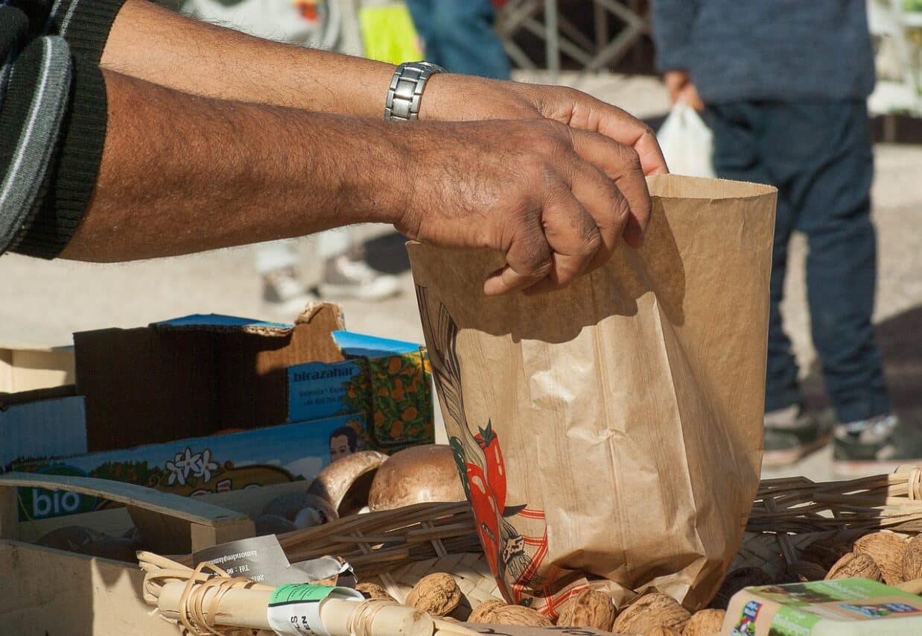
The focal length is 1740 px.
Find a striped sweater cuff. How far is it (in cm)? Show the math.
Position in the image: (70, 168)
Endpoints: (45, 256), (97, 68)
Size in pixels = √((97 − 45)² + (256 − 68)²) = 195 px
Actual size ≈ 10.4 cm
Depth = focal length × actual size / size in pixels = 1740 × 10.4 / 195 = 92.8 cm
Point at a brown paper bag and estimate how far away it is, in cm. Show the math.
Position in the image: (612, 400)
Endpoints: (535, 608), (697, 179)
Size in pixels = √((697 − 535)² + (608 − 179)²) = 459 px
Actual size ≈ 26.5 cm
Depth = focal length × actual size / size in pixels = 1740 × 26.5 / 459 = 100.5 cm
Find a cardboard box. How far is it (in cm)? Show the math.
Position in the image: (221, 404)
Endpoints: (0, 438), (428, 379)
Size in pixels = √((428 − 0)² + (438 − 379)²) = 432 px
Actual size ≈ 31.9 cm
Depth = focal length × actual size / size in pixels = 1740 × 31.9 / 432 = 128.5 cm
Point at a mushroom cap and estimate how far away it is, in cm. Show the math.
Position in the image: (415, 478)
Endpoints: (369, 493), (456, 467)
Size in pixels = √((456 − 369)² + (493 − 467)²) = 91 px
Actual size ≈ 6.3 cm
Depth = focal length × actual size / size in pixels = 1740 × 6.3 / 91 = 120.5 cm
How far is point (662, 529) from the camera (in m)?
1.006
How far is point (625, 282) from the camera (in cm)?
98.5
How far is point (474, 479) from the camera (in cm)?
105.6
